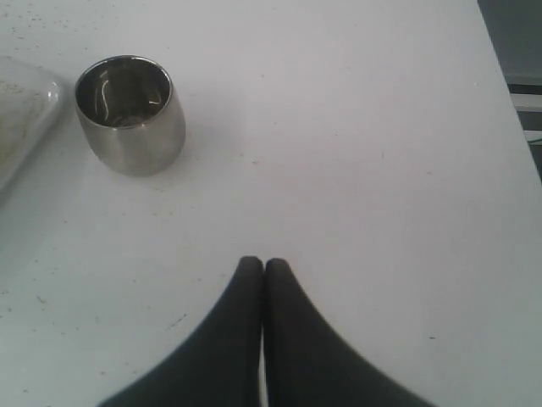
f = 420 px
Between the spot at pixel (x=411, y=168) and the spot at pixel (x=312, y=57), the lens is nearest to the spot at pixel (x=411, y=168).
Between the cup at (x=129, y=115) and the spot at pixel (x=171, y=111), the lens is nearest to the spot at pixel (x=171, y=111).
Between the spot at pixel (x=103, y=320) and the spot at pixel (x=412, y=128), the lens is nearest to the spot at pixel (x=103, y=320).
The spot at pixel (x=342, y=214) has a depth from the camera of 37.3cm.
